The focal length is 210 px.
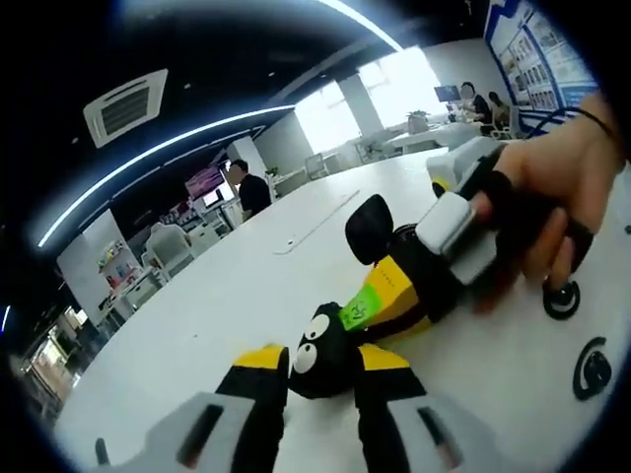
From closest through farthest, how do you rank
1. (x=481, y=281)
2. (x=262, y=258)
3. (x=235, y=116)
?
(x=481, y=281), (x=262, y=258), (x=235, y=116)

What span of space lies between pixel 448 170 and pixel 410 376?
138mm

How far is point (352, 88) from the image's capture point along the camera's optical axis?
365.8 centimetres

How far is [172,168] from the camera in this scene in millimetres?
4104

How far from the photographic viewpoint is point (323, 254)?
1.008 feet

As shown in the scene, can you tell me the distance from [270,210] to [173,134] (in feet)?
11.718

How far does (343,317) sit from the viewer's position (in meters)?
0.124

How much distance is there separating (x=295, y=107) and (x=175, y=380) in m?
6.130

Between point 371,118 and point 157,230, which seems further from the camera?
point 371,118

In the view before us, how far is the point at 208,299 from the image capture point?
1.151ft

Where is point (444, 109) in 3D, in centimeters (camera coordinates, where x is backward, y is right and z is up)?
(-291.0, 247.8, 277.1)

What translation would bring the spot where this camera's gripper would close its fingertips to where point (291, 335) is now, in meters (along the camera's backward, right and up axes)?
(-0.065, -0.026, -0.034)

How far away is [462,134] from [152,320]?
68.2 centimetres

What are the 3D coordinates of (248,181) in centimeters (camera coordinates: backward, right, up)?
(-192.4, -71.2, 66.8)

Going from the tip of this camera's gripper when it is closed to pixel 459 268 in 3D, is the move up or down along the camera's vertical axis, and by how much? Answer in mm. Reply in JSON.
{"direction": "up", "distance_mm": 40}

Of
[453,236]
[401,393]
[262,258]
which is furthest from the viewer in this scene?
[262,258]

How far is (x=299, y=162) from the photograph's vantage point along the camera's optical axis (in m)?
5.660

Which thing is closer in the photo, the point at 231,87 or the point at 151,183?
the point at 231,87

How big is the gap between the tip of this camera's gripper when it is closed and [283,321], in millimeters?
100

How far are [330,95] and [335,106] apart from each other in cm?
34.8

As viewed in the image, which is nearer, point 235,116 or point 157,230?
point 157,230

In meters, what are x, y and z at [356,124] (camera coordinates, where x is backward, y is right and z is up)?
(-4.219, 0.853, 2.912)

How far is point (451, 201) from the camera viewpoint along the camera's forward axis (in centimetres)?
9.0

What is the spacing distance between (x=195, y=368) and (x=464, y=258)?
28.8 cm

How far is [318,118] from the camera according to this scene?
463.3 centimetres

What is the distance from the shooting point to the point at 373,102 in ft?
11.964

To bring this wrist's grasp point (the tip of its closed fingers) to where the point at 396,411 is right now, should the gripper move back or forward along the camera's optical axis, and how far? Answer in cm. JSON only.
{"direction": "back", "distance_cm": 7.3}
